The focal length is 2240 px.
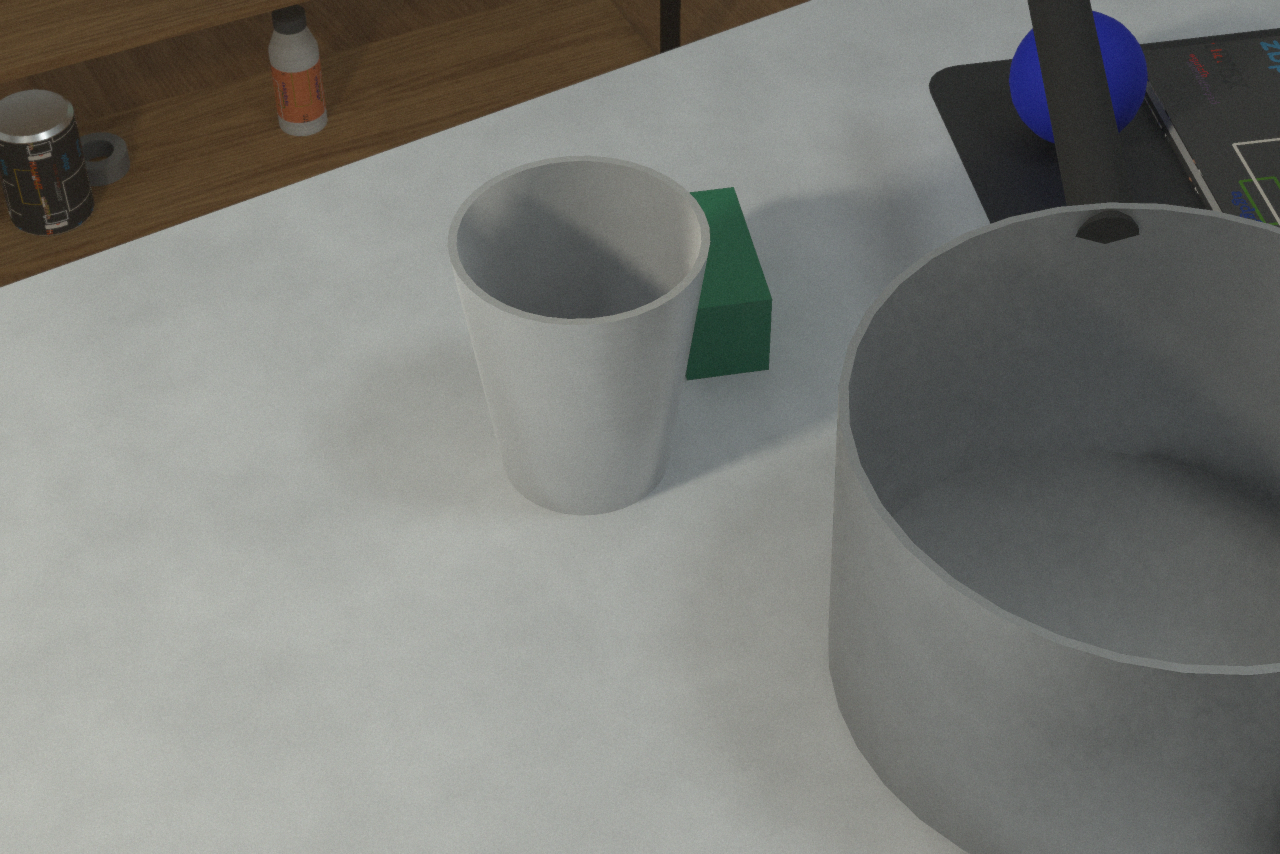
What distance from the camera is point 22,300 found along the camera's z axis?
88.5 cm

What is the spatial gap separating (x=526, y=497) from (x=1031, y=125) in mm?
284

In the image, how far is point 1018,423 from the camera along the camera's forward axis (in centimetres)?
80.2

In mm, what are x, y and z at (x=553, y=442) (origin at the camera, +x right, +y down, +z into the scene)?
(-30, 5, 769)

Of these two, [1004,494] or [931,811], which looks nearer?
[931,811]

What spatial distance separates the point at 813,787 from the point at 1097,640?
113 millimetres

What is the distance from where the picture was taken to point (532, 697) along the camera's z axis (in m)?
0.742

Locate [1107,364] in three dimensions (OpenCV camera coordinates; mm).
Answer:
(164, -22, 786)

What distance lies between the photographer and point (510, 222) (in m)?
0.783

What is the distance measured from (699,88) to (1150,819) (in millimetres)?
440

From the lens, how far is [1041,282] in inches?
29.81

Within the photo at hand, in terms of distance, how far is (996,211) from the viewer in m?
0.919

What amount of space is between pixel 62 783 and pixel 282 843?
0.253ft

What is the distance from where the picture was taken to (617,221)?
0.791 meters

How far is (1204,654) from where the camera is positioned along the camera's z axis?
748 mm

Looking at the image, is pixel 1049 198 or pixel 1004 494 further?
pixel 1049 198

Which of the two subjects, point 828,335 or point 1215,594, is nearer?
point 1215,594

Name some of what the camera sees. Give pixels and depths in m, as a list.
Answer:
- cup [591, 374]: 0.738 m
